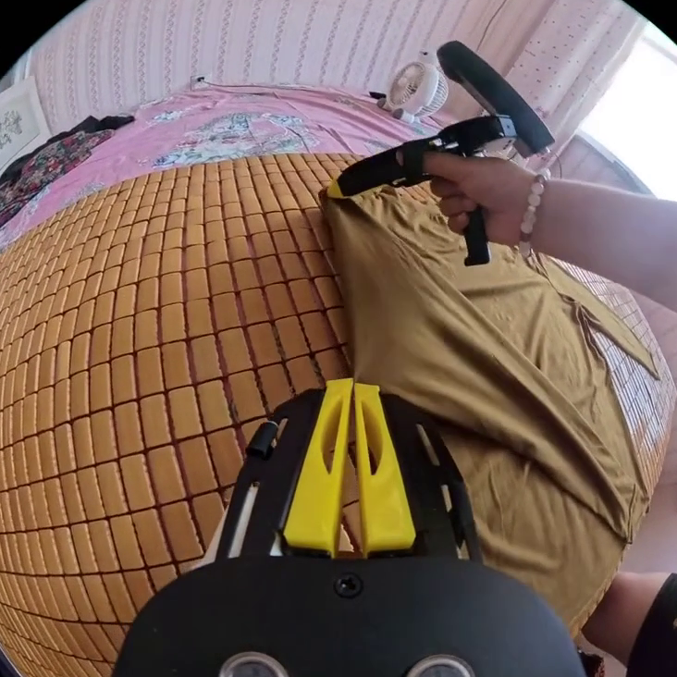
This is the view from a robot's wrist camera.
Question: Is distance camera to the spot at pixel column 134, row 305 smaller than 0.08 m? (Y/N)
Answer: N

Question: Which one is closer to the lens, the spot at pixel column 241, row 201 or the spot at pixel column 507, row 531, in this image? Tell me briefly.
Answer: The spot at pixel column 507, row 531, I think.

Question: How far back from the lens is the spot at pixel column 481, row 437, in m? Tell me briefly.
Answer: Maybe 0.187 m.

